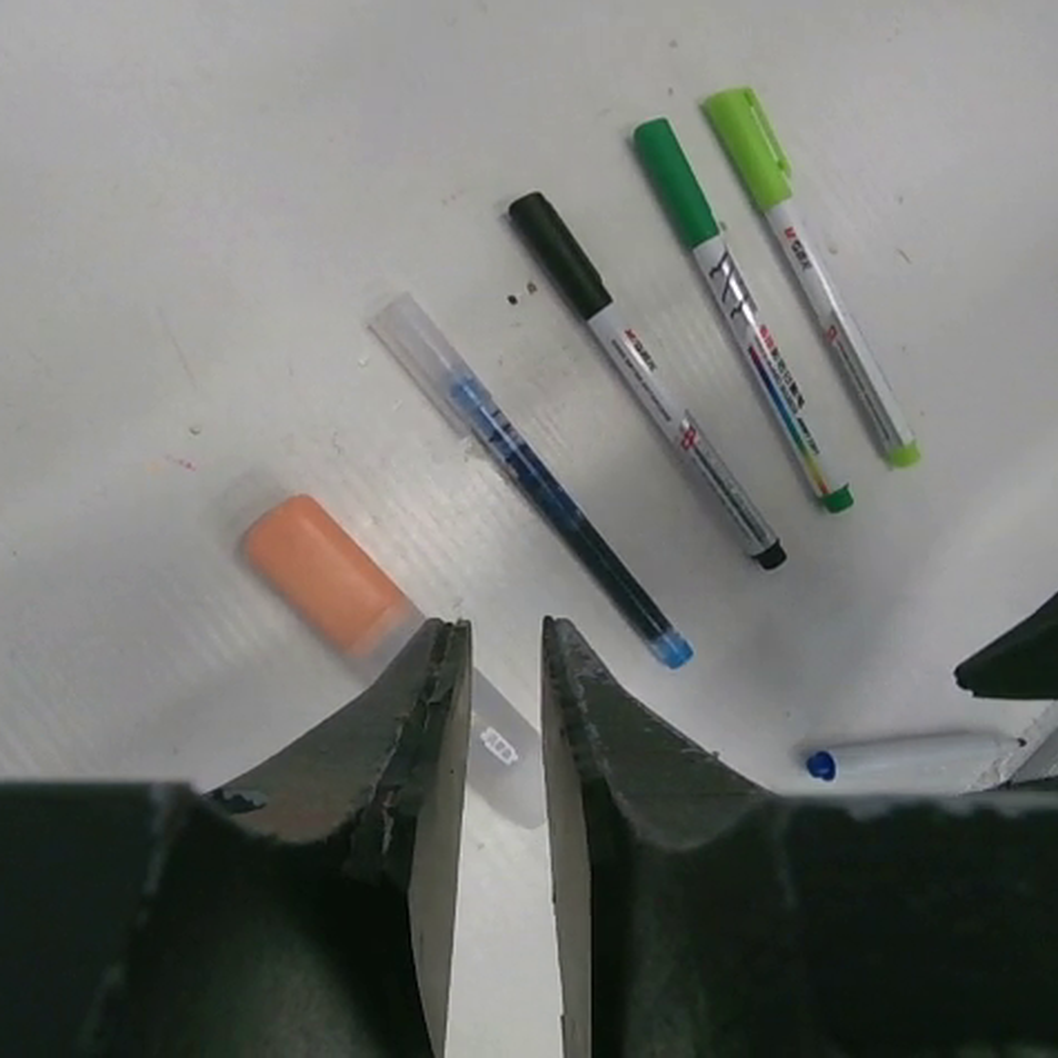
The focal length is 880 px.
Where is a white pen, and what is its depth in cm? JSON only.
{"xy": [736, 114], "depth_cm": 28.3}
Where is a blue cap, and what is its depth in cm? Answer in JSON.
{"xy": [821, 763], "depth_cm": 28.7}
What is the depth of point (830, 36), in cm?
30.6
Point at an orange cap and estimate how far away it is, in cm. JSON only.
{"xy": [296, 545], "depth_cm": 23.2}
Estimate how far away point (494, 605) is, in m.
0.263
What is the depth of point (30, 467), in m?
0.231
